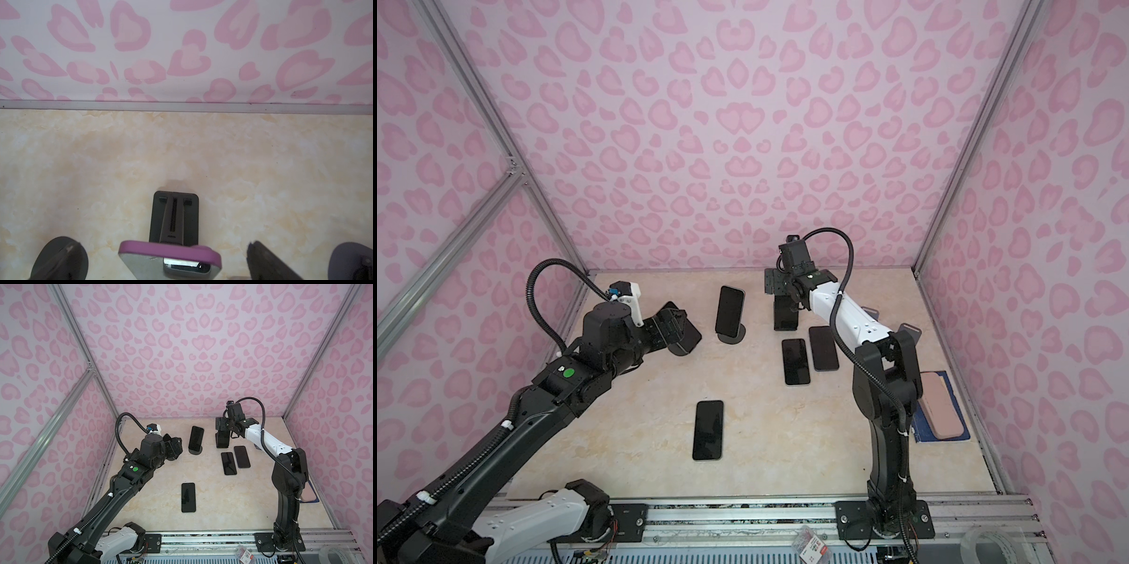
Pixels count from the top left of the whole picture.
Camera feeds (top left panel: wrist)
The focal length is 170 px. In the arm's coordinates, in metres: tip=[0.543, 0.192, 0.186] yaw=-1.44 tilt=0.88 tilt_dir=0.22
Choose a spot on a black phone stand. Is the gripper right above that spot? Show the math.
Black phone stand: at (174, 212)
Spot straight below the gripper: (164, 249)
Error right in the image ~ 0.003 m
Error up in the image ~ 0.032 m
Image right, in the arm's axes = (cos(yaw), sin(yaw)) = (cos(-1.44), sin(-1.44)) = (0.130, -0.991)
Image up, in the arm's axes = (-sin(yaw), cos(yaw)) = (0.991, 0.130)
Move = error right * image right + error up * image up = 0.003 * (0.130, -0.991) + 0.032 * (0.991, 0.130) = (0.032, 0.001) m
New position = tip + move = (0.543, 0.192) + (0.032, 0.001) = (0.575, 0.193) m
Distance to move = sqrt(0.032**2 + 0.001**2) = 0.032 m
Lined up (within 0.02 m)? 0.032 >= 0.02, so no
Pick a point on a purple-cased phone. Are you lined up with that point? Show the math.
Purple-cased phone: at (147, 263)
Spot straight below the gripper: (164, 249)
Error right in the image ~ -0.014 m
Error up in the image ~ -0.009 m
Image right, in the arm's axes = (cos(yaw), sin(yaw)) = (cos(-1.44), sin(-1.44)) = (0.130, -0.991)
Image up, in the arm's axes = (-sin(yaw), cos(yaw)) = (0.991, 0.130)
Move = error right * image right + error up * image up = -0.014 * (0.130, -0.991) + (-0.009) * (0.991, 0.130) = (-0.011, 0.013) m
New position = tip + move = (0.543, 0.192) + (-0.011, 0.013) = (0.532, 0.205) m
Distance to move = sqrt((-0.011)**2 + 0.013**2) = 0.017 m
Lined up (within 0.02 m)? 0.017 < 0.02, so yes
